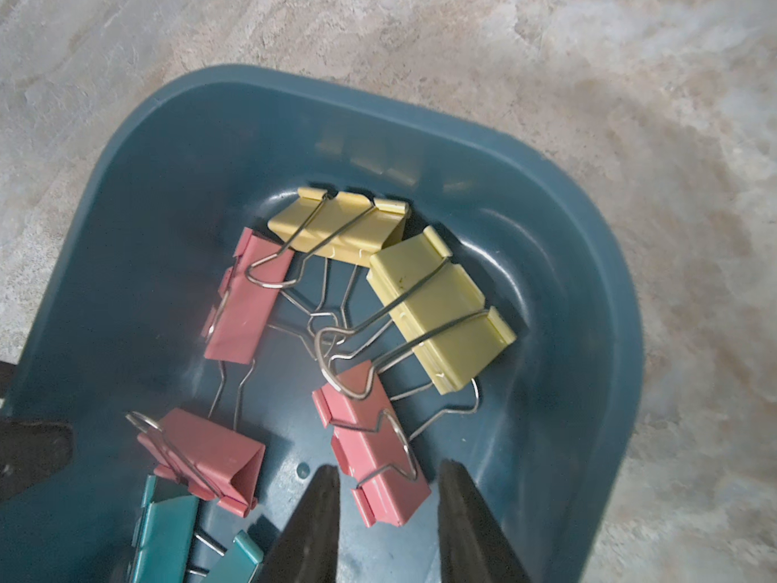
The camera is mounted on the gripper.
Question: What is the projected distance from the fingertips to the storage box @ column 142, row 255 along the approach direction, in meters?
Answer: 0.06

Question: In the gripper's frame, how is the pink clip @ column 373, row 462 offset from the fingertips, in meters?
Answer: 0.01 to the left, 0.03 down and 0.03 forward

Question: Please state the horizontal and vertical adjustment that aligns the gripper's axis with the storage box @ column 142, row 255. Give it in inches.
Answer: 4 to the left and 1 up

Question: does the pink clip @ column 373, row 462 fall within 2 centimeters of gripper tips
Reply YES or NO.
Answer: NO

